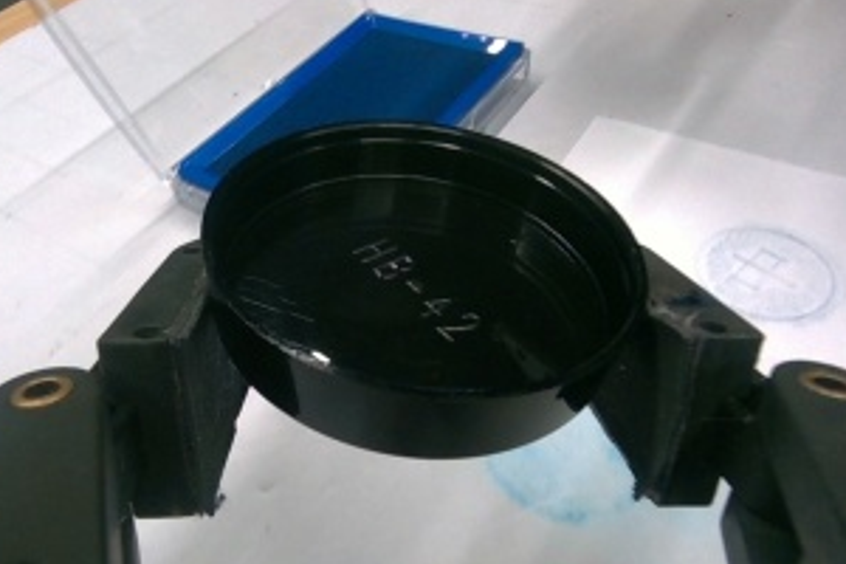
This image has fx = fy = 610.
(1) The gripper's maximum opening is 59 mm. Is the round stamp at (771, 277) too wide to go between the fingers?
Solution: no
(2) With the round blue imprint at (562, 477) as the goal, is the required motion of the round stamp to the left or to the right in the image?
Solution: left
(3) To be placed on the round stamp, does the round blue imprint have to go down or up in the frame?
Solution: up
